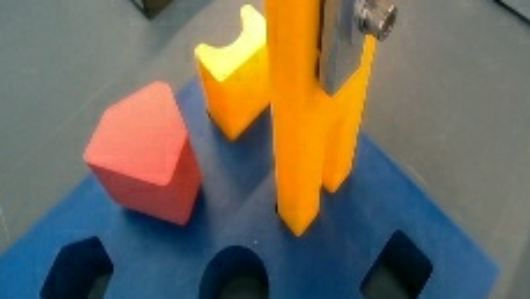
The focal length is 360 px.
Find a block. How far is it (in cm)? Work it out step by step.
Location: (140, 149)
Edges: (105, 185), (188, 143)
Apparent size = sqrt((188 - 105)**2 + (185 - 143)**2) = 93 px
Real size ~ 5.3 cm
Distance from the camera = focal length * real size / apparent size = 360 * 5.3 / 93 = 20.5 cm
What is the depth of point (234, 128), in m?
0.252
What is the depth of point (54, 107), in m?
0.336
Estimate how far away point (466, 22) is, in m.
0.379
